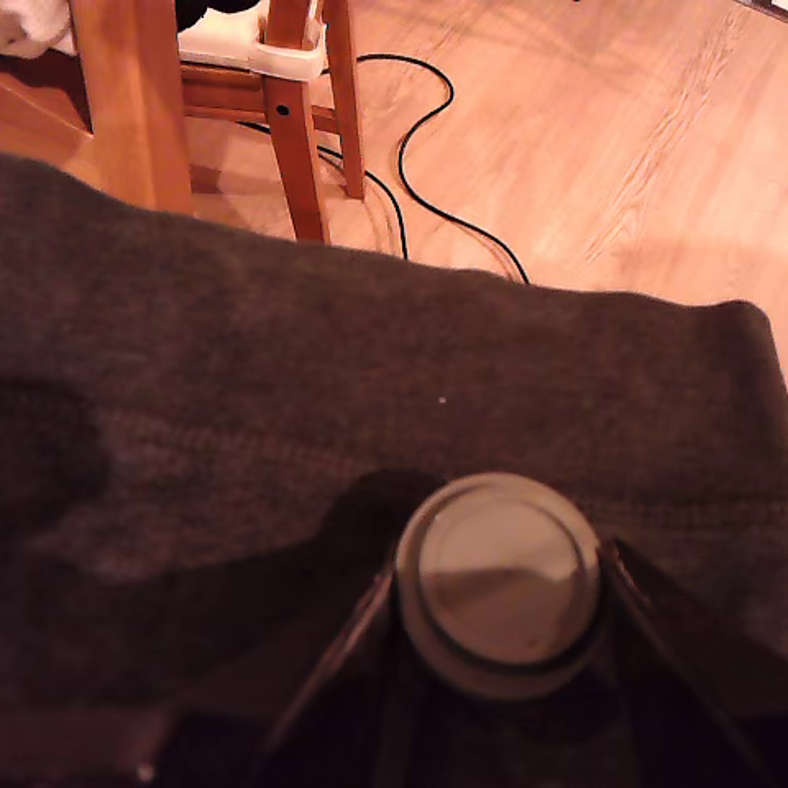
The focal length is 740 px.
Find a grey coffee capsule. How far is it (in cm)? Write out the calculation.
Location: (499, 583)
Edge pixels: (498, 473), (498, 700)
Apparent span = 700 - 473 = 227 px
Physical span ≈ 3.5 cm
Distance from the camera = focal length × physical span / apparent span = 740 × 3.5 / 227 = 11.4 cm
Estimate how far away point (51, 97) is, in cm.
35.2
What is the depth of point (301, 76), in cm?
66.2
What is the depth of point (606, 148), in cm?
134.6
